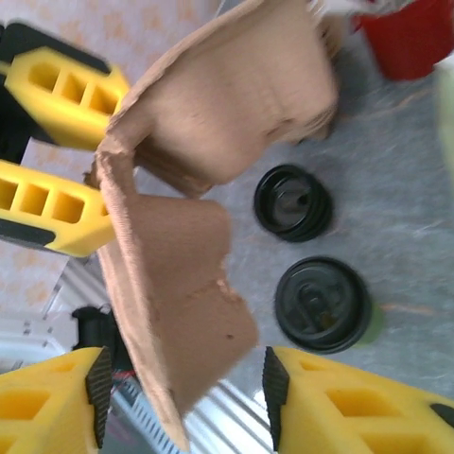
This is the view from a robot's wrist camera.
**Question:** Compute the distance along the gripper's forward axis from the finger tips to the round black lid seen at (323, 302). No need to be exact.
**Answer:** Looks like 19 centimetres.

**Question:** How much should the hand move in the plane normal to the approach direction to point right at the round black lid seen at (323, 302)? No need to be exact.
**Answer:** Go 12 centimetres to the right and 13 centimetres down.

